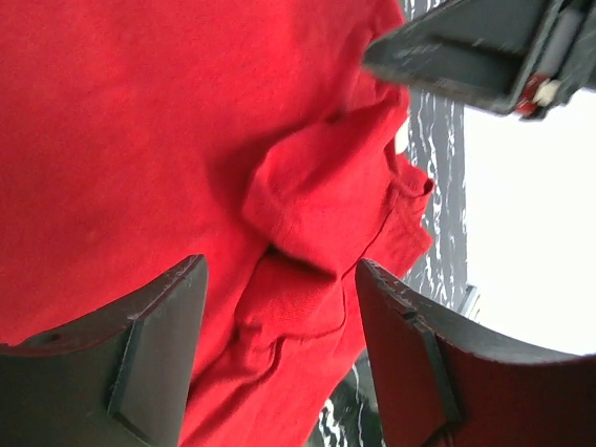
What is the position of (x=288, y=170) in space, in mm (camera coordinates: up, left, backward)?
(29, 6, -224)

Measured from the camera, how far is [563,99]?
18.8 centimetres

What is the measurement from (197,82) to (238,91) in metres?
0.027

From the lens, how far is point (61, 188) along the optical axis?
14.1 cm

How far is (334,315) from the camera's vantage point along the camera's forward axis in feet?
0.845

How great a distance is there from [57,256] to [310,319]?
13.7 cm

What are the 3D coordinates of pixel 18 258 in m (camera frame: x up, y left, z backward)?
(-0.012, 0.093, -0.132)

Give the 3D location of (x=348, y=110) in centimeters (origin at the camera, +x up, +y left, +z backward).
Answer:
(7.9, -3.5, -28.5)

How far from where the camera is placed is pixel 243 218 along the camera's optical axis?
8.57 inches

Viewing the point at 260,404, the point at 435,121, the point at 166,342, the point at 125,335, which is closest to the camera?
the point at 125,335

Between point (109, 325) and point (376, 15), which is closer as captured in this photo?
point (109, 325)

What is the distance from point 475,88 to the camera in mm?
204

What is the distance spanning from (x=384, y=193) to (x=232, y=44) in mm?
188

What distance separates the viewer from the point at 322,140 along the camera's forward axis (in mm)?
249

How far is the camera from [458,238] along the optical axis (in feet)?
1.879

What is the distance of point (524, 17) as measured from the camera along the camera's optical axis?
19.2 centimetres

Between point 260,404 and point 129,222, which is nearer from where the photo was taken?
point 129,222

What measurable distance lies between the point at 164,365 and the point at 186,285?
0.085 ft

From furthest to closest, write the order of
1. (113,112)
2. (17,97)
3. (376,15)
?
(376,15) > (113,112) > (17,97)

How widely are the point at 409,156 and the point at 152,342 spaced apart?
35.2cm

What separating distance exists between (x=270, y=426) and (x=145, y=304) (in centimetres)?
18.7

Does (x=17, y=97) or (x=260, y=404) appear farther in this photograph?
(x=260, y=404)

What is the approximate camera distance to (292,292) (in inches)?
8.72
